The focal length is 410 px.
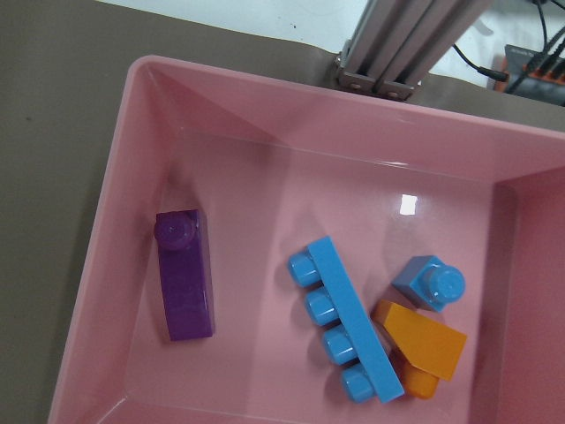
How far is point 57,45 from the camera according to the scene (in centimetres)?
34.9

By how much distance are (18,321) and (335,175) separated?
0.928ft

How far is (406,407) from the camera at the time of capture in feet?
1.116

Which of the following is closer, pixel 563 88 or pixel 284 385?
pixel 284 385

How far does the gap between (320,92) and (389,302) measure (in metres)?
0.170

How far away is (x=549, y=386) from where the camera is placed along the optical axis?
28.7 centimetres

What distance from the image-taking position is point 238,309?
0.337 m

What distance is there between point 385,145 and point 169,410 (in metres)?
0.270

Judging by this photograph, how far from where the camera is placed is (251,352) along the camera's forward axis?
13.16 inches

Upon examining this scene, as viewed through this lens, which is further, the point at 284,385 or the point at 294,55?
the point at 294,55

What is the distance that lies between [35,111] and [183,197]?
142mm

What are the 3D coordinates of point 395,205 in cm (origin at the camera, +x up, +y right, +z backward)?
(0.8, 9.8, -35.8)

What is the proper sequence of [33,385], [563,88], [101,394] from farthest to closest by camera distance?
1. [563,88]
2. [33,385]
3. [101,394]

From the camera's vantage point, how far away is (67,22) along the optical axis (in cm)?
35.2

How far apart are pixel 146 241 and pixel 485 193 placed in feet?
0.965

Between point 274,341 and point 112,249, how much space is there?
0.489ft

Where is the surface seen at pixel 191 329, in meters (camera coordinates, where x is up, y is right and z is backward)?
(-0.088, -0.070, -0.312)

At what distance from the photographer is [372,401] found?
13.30 inches

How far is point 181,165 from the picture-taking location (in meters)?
0.346

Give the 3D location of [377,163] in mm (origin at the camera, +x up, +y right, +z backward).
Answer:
(44, 83, -361)

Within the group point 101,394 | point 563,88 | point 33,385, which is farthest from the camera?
point 563,88

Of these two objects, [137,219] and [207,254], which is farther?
[207,254]

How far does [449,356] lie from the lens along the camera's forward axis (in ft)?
1.038
